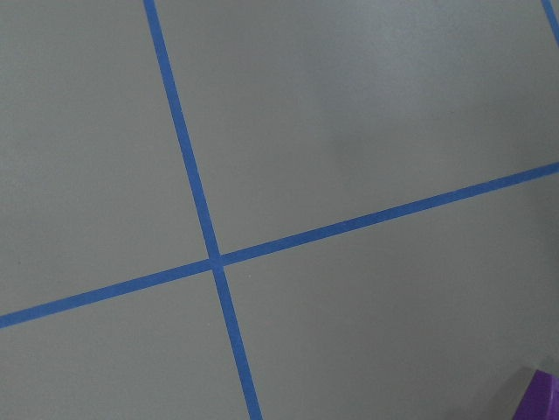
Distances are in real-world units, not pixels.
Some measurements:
(1) need distance point (82, 269) to point (547, 64)
Solution: roughly 0.494 m
(2) How far is point (217, 135) from me, looking through this camera?
Solution: roughly 0.376 m
(3) Judging from the image, how far is point (371, 186) from point (217, 135)?
Solution: roughly 0.152 m
(4) Along the viewing direction, how far away is point (547, 64)?
Solution: roughly 0.417 m
(5) Where along the depth axis is point (371, 186), counting from the camera?
Solution: roughly 0.383 m
(6) Guess how far point (136, 21) is from the lens.
Solution: roughly 0.383 m
(7) What is the distance between the camera and point (82, 269)?
Solution: roughly 0.350 m
(8) How far is point (356, 37) from point (136, 21)?
Solution: roughly 0.212 m
